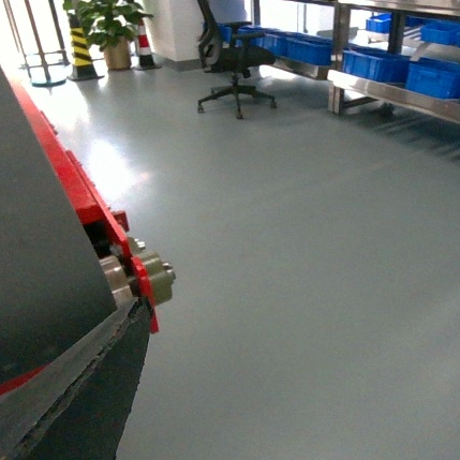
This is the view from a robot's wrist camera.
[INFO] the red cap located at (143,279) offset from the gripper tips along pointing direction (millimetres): 290
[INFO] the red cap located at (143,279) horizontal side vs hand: left
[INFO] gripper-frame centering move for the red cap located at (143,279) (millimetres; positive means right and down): -165, 230
